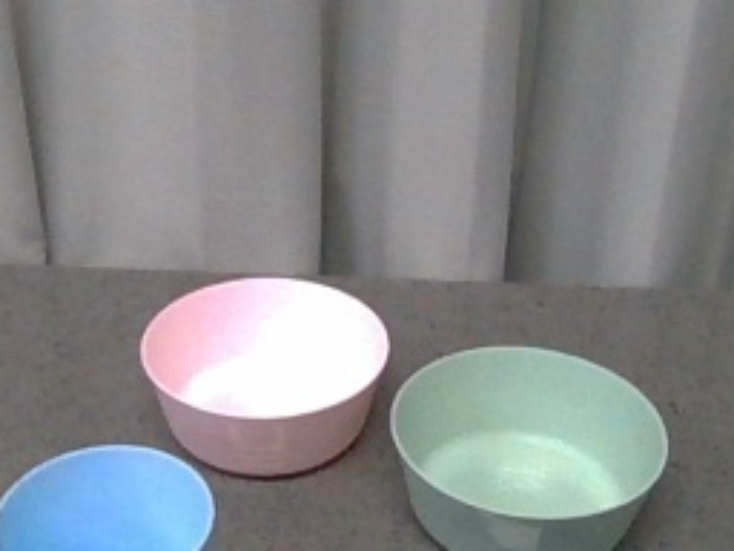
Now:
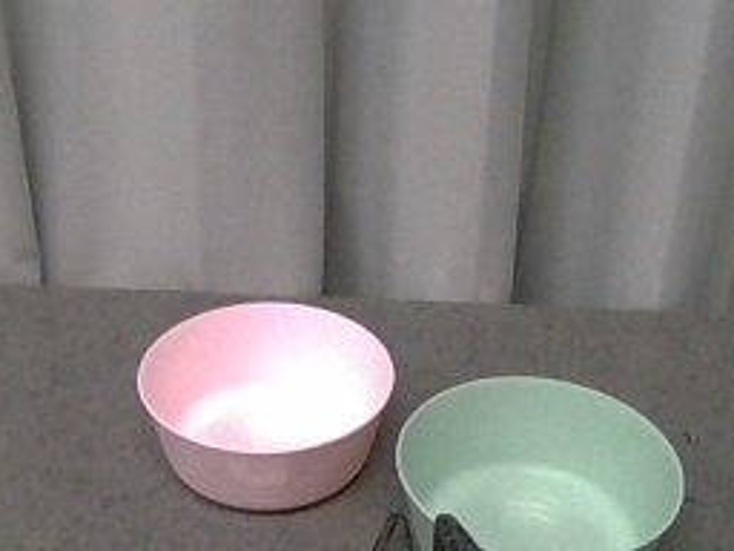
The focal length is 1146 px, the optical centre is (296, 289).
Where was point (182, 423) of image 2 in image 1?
[184, 392]
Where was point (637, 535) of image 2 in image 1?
[621, 495]
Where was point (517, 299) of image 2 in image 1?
[510, 277]
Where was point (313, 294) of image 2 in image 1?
[311, 271]
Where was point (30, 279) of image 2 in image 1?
[35, 259]
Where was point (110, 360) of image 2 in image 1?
[113, 335]
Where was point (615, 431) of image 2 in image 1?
[602, 398]
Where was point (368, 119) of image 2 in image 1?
[364, 101]
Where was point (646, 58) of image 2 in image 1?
[634, 41]
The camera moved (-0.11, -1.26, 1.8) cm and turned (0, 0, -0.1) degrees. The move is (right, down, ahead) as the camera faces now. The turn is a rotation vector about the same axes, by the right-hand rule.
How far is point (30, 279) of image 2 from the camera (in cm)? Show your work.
Same point in image 1: (35, 259)
Lens distortion: small
With the camera's turn undone = (35, 259) rotated by (0, 0, 0.1) degrees = (35, 259)
Disparity in y = 259 - 279 = -20 px
Pixels from centre = 259 - 289 = -30 px
Depth = (focal length * move down - pixels from centre * move ahead) / disparity = (1146 * (-1.26) - (-30) * 1.8) / (-20) = (-1443.96 - (-54)) / (-20) = -1389.96 / (-20) = 69.5 cm
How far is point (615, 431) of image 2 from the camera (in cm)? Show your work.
Same point in image 1: (602, 398)
Lens distortion: small
With the camera's turn undone = (602, 398) rotated by (0, 0, 0.1) degrees = (602, 399)
Disparity in y = 399 - 431 = -32 px
Pixels from centre = 399 - 289 = 110 px
Depth = (focal length * move down - pixels from centre * move ahead) / disparity = (1146 * (-1.26) - 110 * 1.8) / (-32) = (-1443.96 - 198) / (-32) = -1641.96 / (-32) = 51.3 cm
